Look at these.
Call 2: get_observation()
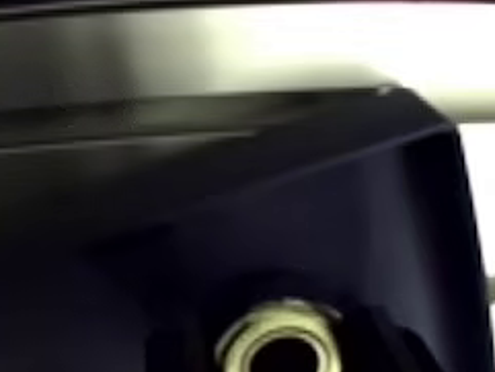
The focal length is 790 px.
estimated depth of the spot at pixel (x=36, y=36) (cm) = 16
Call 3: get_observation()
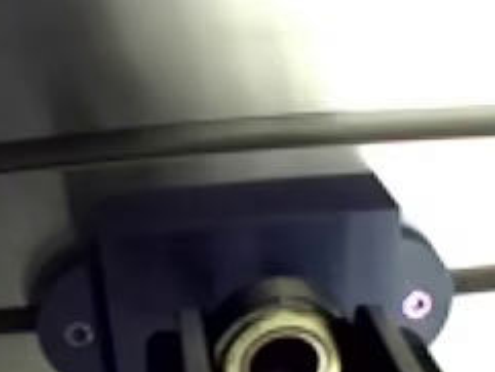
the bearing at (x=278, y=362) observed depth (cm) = 18
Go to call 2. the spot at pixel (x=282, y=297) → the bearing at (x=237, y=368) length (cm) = 2
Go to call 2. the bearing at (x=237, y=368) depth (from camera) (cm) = 17
